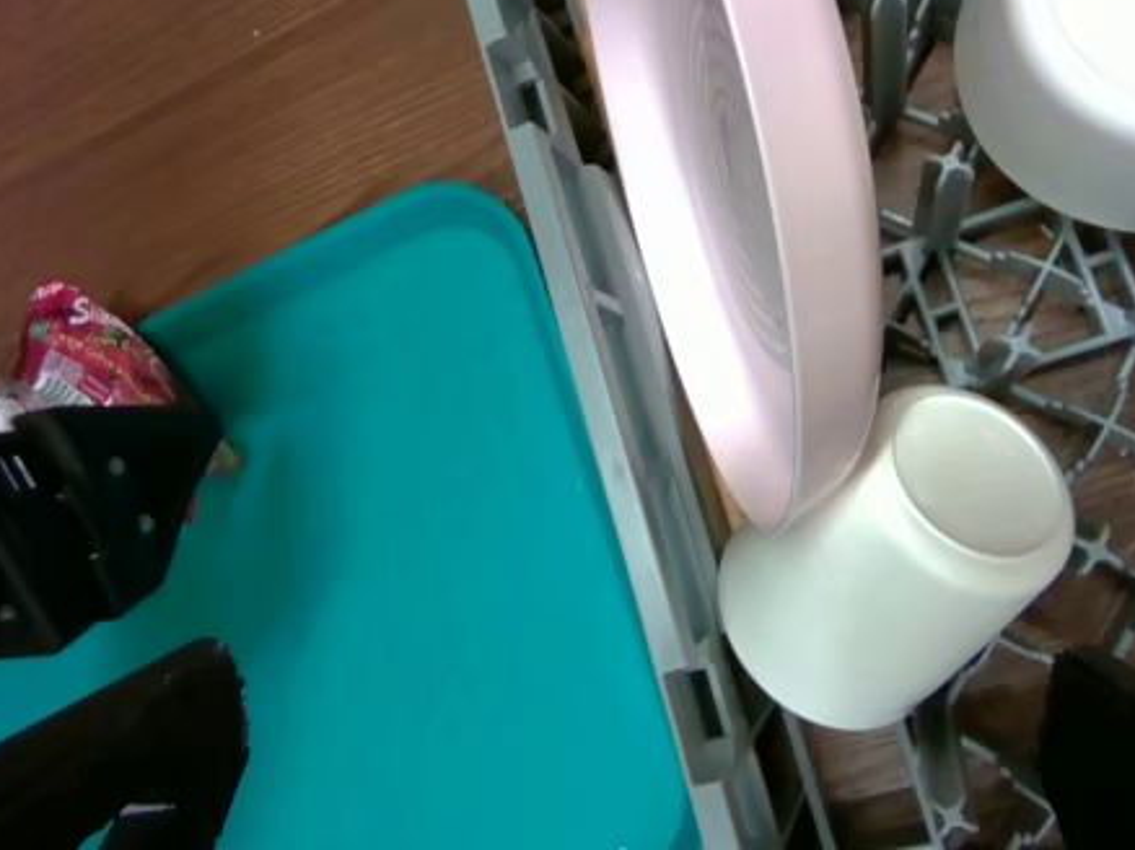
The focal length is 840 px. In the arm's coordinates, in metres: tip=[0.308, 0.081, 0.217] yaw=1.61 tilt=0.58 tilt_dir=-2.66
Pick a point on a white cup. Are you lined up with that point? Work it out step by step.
White cup: at (869, 592)
Going straight down, the gripper lands at: (770, 560)
Error right in the picture ≈ 0.025 m
Error up in the picture ≈ -0.005 m
Picture right, in the arm's axes = (cos(yaw), sin(yaw)) = (cos(1.61), sin(1.61)) = (-0.039, 0.999)
Picture up, in the arm's axes = (-sin(yaw), cos(yaw)) = (-0.999, -0.039)
Move = error right × picture right + error up × picture up = 0.025 × (-0.039, 0.999) + (-0.005) × (-0.999, -0.039) = (0.004, 0.025) m
New position = tip + move = (0.308, 0.081) + (0.004, 0.025) = (0.312, 0.106) m
Distance to move = √(0.004² + 0.025²) = 0.025 m
Lined up (within 0.02 m)? 0.025 ≥ 0.02, so no
